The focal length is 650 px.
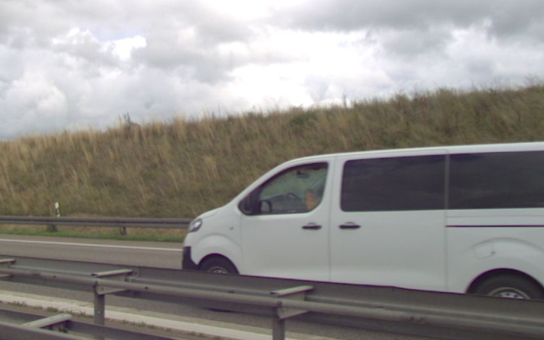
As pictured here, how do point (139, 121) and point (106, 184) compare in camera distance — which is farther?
point (139, 121)

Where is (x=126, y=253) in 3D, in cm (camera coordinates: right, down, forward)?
(-383, 213, 1673)

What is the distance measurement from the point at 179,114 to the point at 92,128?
753 centimetres

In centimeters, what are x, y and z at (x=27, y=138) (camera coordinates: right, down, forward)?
(-1801, -233, 4608)

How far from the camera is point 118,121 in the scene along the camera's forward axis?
4100 centimetres

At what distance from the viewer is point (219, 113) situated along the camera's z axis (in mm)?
36706

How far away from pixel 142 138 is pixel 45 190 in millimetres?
6498

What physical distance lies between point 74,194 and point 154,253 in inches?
777

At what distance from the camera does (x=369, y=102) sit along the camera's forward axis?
32.4 metres

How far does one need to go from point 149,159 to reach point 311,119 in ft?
29.8

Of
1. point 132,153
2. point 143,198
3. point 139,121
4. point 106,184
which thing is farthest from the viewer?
point 139,121

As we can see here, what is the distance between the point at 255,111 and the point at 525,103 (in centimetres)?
1317

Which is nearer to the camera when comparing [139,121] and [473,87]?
[473,87]

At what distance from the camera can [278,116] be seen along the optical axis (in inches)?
1349

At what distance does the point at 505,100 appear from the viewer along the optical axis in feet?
92.2

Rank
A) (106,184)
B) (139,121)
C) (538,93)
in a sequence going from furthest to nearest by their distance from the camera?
(139,121) > (106,184) > (538,93)

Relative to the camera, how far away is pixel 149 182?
32959mm

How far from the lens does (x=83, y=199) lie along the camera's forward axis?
111 ft

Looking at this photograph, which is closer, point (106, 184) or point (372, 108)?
point (372, 108)

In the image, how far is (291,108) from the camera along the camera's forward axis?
115ft

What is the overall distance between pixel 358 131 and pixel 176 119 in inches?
497

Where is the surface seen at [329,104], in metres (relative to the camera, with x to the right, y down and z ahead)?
(2.76, -3.17, 33.62)

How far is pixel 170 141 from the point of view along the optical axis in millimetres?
36793
